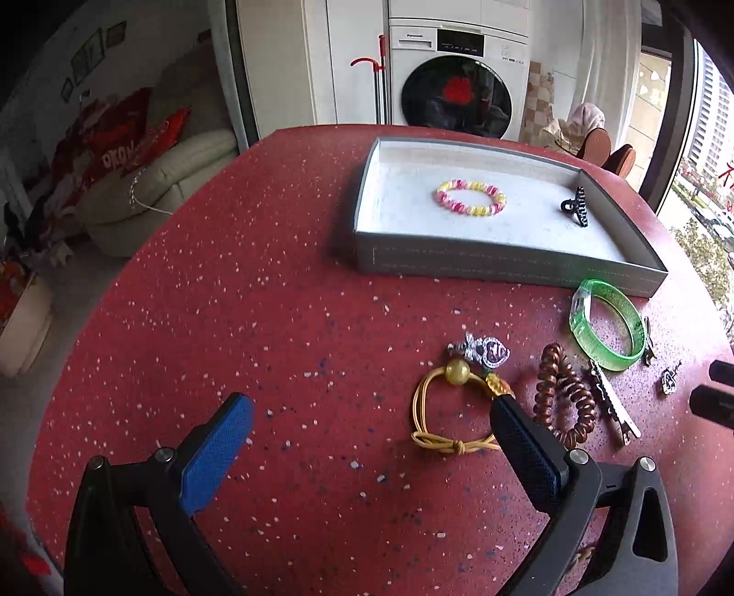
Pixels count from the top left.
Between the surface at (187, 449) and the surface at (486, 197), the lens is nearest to the surface at (187, 449).
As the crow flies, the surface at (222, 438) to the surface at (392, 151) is 34.0cm.
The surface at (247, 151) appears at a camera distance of 41.5cm.
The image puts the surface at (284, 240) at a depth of 23.2cm.
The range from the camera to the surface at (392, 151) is 30.7cm.
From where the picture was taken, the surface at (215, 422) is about 8.2cm away.
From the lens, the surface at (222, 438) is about 8.0cm away.
